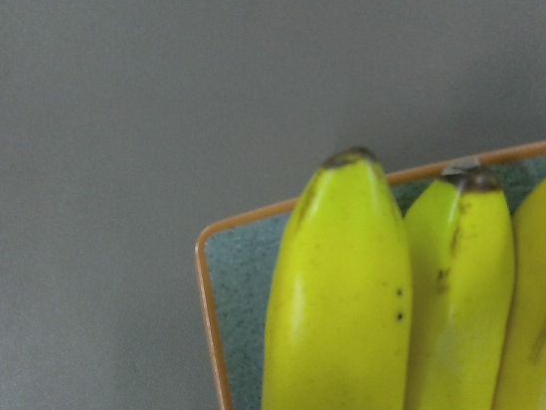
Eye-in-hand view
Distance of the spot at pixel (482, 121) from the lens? Around 210 mm.
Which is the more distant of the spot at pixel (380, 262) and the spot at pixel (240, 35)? The spot at pixel (240, 35).
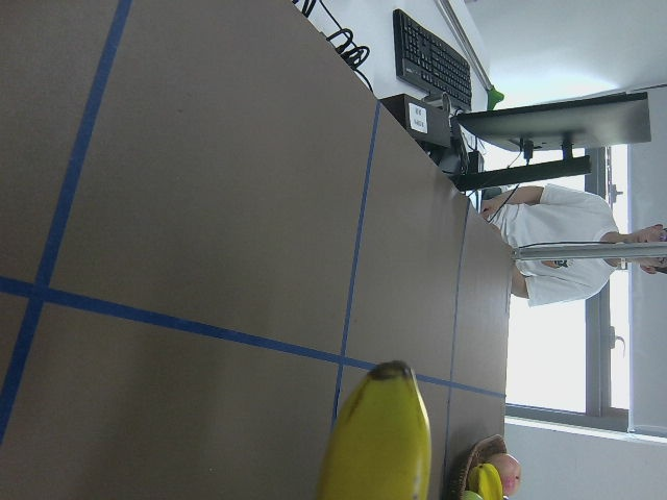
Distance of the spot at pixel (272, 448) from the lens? Around 525 mm.
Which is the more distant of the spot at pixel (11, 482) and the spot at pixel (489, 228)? The spot at pixel (489, 228).
